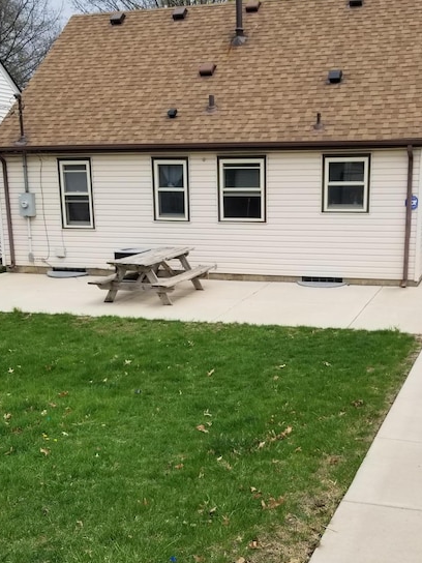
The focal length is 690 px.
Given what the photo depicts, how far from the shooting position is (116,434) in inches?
218

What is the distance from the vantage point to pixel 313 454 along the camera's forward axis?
4949mm

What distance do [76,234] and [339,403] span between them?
33.9ft

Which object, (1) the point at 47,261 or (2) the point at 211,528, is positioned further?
(1) the point at 47,261

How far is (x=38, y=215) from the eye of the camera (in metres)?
15.6

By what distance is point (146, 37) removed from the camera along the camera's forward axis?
16.7m

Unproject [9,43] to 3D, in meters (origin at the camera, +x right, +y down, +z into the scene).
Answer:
(-9.40, -11.09, 33.91)

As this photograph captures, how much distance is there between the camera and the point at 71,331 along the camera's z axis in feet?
31.6

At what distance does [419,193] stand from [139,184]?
572 cm

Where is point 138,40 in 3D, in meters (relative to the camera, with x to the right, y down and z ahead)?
(-1.69, -5.62, 16.77)

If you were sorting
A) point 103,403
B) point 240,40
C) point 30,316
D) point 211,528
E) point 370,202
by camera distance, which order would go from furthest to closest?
1. point 240,40
2. point 370,202
3. point 30,316
4. point 103,403
5. point 211,528

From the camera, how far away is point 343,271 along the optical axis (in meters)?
13.4

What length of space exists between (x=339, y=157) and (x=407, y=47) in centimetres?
289

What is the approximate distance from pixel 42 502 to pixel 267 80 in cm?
1183

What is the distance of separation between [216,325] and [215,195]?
4.96m

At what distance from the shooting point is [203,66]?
601 inches

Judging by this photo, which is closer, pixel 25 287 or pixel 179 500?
pixel 179 500

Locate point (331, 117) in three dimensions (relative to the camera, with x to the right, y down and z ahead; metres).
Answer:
(2.30, -3.11, 13.29)

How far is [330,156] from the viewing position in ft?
43.5

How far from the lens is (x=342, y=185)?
13.3 m

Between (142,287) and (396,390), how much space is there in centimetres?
591

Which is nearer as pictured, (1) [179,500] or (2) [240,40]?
(1) [179,500]

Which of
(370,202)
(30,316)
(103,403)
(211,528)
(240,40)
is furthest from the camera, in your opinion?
(240,40)
